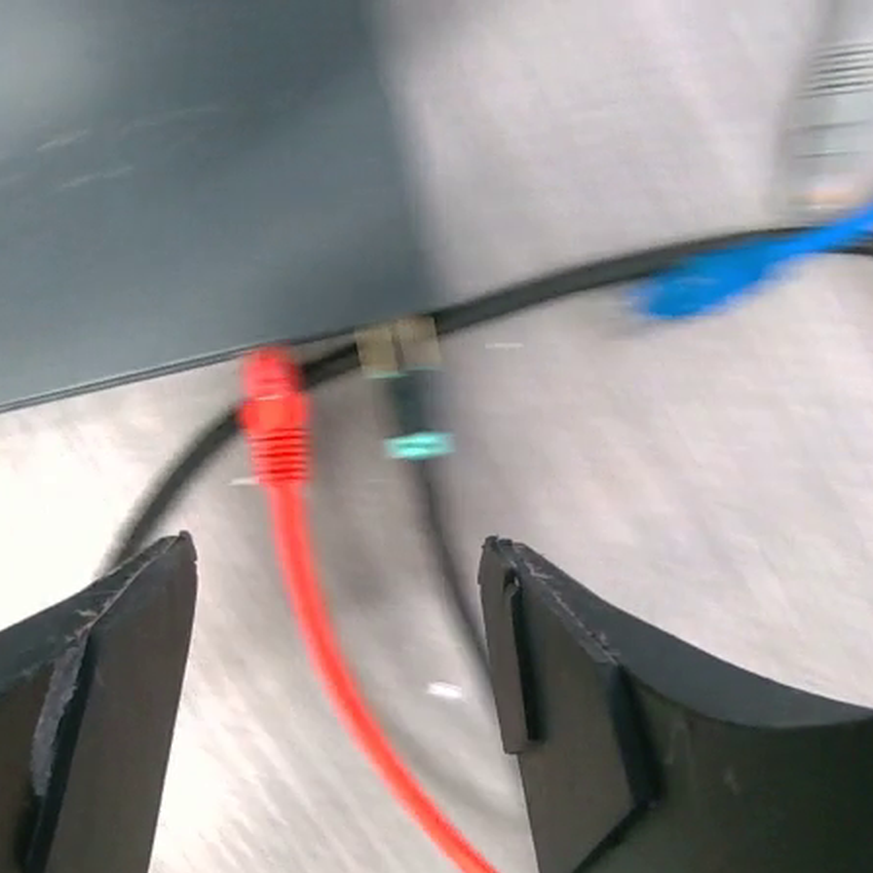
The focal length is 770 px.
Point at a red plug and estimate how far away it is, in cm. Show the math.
Pixel: (271, 410)
Endpoints: (273, 349), (273, 484)
Span in pixels = 484 - 349 = 135 px
Physical span: about 3.3 cm
Depth = focal length * physical span / span in pixels = 770 * 3.3 / 135 = 18.8 cm
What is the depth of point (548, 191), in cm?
20.0
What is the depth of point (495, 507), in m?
0.21
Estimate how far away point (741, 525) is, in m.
0.21
